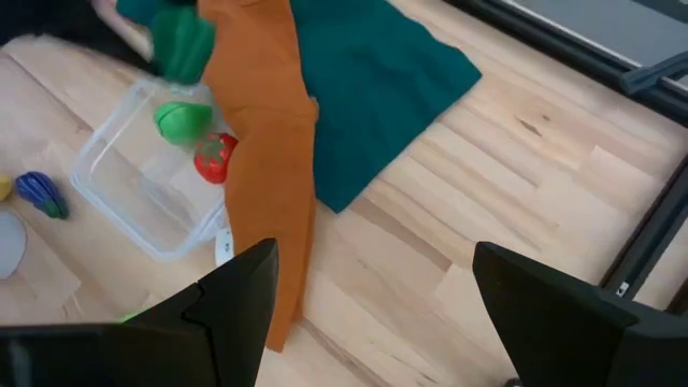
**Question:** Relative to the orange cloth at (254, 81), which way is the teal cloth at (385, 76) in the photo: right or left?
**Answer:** Right

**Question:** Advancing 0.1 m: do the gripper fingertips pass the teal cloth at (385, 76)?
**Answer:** No

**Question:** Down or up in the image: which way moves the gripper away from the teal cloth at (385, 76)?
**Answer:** Down

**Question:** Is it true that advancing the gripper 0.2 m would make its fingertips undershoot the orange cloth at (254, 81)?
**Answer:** Yes

